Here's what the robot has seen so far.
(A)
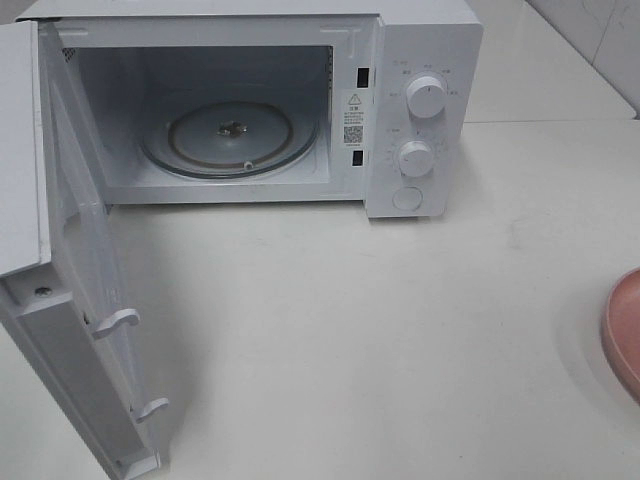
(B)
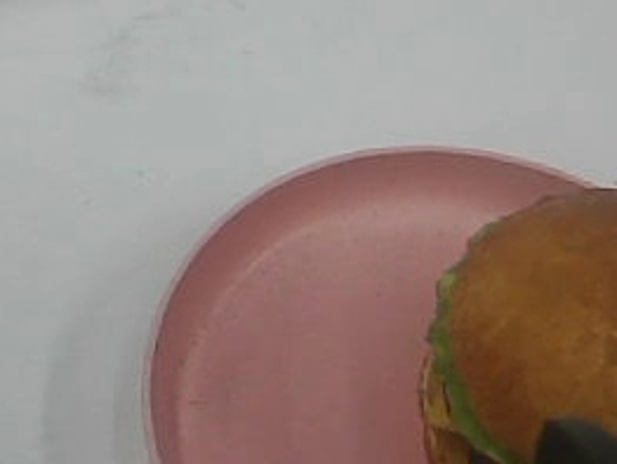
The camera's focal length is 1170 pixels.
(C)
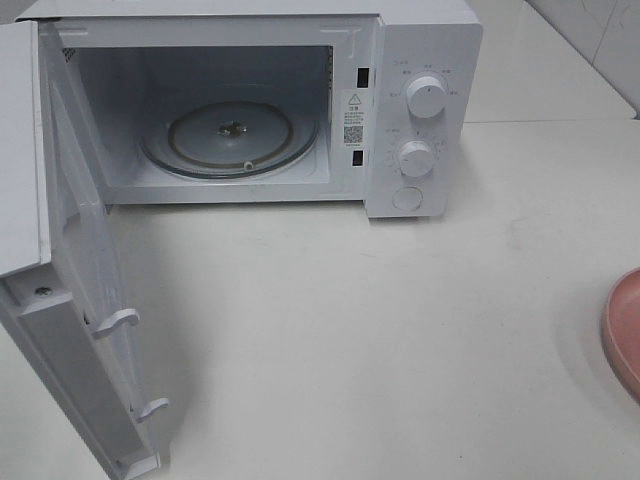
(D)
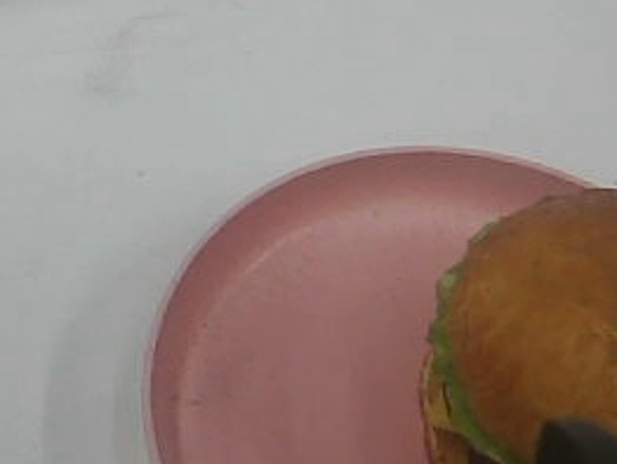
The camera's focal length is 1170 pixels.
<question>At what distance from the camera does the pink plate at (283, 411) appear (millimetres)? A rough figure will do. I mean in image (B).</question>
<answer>389 mm</answer>
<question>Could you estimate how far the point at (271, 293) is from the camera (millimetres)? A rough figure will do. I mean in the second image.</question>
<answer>417 mm</answer>
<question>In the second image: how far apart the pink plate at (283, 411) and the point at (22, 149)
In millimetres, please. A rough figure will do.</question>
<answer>160 mm</answer>
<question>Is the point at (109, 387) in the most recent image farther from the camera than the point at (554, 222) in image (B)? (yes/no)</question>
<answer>Yes</answer>
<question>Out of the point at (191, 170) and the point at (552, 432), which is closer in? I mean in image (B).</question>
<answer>The point at (552, 432)</answer>
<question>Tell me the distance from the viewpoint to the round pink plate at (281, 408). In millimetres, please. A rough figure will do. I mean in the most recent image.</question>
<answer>390 mm</answer>
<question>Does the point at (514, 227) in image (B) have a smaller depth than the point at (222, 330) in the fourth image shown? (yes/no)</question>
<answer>Yes</answer>
